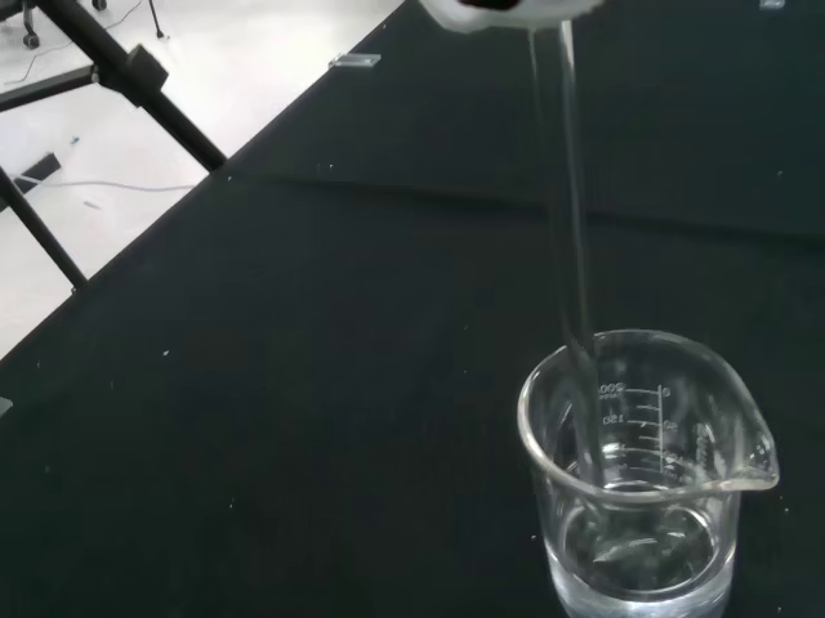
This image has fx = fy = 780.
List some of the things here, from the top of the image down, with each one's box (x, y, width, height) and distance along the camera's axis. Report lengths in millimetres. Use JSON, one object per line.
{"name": "black metal tripod", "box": [0, 0, 227, 288], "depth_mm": 582}
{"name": "clear glass beaker", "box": [518, 331, 261, 287], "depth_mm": 270}

